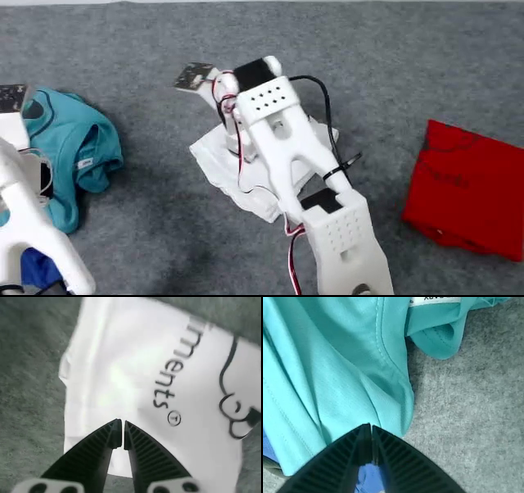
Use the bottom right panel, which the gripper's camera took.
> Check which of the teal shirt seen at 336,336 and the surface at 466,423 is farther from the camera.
The farther one is the surface at 466,423.
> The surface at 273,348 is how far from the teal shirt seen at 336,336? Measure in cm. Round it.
approx 4 centimetres
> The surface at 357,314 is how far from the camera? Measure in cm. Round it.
14 centimetres or so.
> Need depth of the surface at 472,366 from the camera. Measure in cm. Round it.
I'd say 19 centimetres.
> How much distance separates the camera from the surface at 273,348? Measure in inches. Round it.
Approximately 4 inches.
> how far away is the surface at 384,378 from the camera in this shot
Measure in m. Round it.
That's 0.16 metres.
